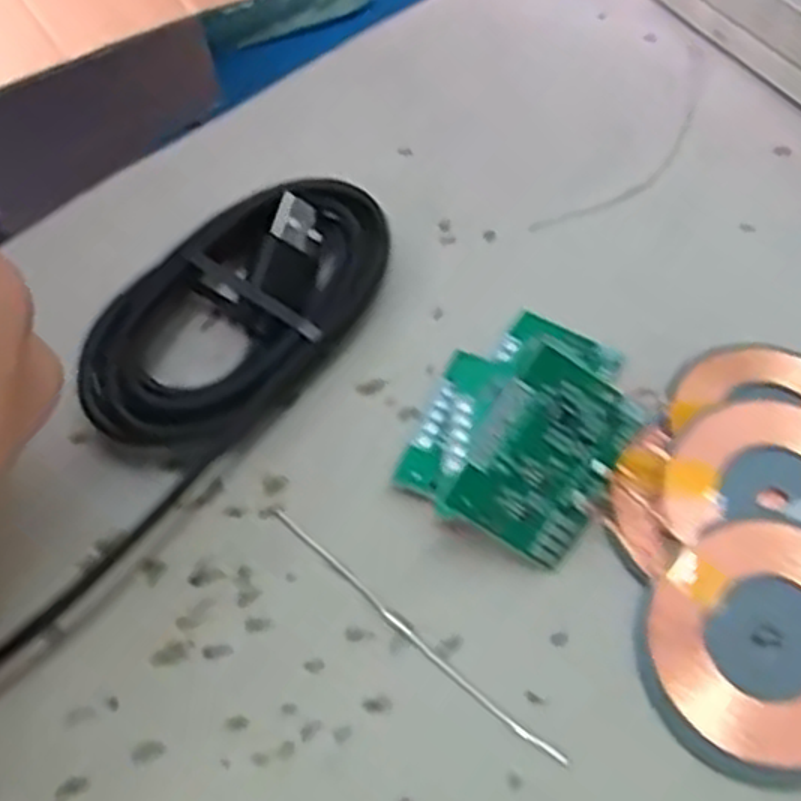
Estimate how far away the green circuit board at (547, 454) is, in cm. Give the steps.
Endpoints: (586, 370), (494, 540)
Physical span ≈ 3.5 cm
Span in the image = sqrt((586 - 494)^2 + (540 - 370)^2) = 193 px
Focal length ≈ 980 px
Distance from the camera = focal length * physical span / span in the image = 980 * 3.5 / 193 = 17.8 cm
